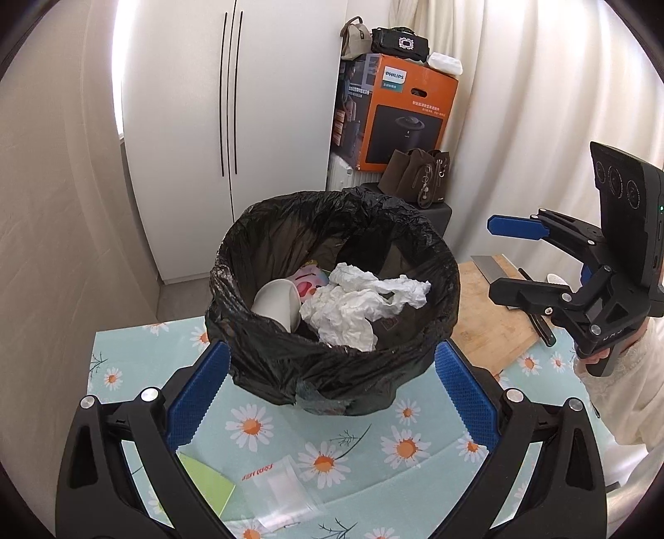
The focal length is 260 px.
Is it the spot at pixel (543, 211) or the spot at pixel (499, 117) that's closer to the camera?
spot at pixel (543, 211)
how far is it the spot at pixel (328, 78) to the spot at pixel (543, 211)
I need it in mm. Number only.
1127
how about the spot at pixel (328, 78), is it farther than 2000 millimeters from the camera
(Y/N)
N
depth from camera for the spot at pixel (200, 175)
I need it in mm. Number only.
1017
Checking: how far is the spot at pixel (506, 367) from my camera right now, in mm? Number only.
350
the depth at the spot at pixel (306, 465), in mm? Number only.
231
